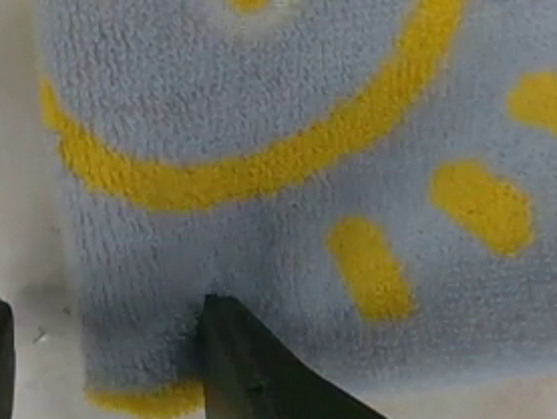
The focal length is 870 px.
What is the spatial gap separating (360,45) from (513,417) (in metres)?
0.09

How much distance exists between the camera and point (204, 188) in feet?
0.45

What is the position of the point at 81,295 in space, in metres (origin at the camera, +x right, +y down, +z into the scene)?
(-0.033, 0.014, 0.141)

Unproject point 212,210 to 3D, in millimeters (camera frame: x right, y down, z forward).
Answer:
(-11, 0, 139)

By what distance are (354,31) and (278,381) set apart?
2.22 inches

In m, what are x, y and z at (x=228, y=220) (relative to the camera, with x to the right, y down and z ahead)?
(-0.009, 0.002, 0.140)

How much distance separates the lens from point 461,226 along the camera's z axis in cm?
14.6

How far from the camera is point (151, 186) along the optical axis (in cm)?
13.6

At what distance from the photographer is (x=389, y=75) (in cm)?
13.6

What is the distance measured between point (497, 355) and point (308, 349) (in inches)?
1.24

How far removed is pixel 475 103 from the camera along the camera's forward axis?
0.458ft

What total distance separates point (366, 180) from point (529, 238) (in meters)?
0.03

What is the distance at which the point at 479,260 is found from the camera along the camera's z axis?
148 millimetres

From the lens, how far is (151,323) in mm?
145

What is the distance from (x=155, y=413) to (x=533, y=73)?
85mm

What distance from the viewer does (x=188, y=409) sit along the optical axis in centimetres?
15.5

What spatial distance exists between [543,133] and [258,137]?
0.04 metres

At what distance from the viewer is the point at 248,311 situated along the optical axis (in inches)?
5.61
